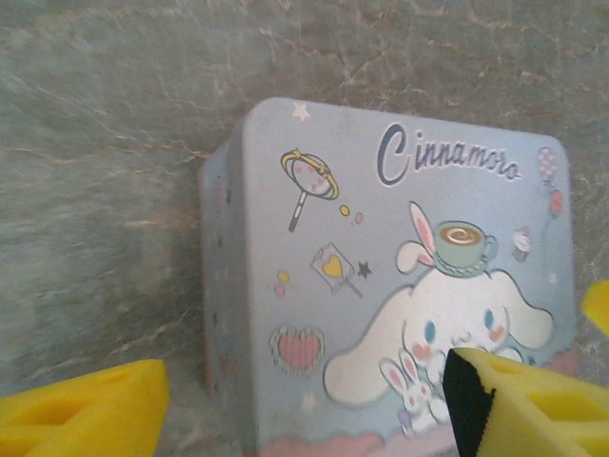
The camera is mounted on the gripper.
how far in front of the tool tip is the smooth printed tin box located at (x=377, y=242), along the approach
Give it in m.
0.048 m

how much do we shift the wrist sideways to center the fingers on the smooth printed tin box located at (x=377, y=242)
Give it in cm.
right 2.5 cm

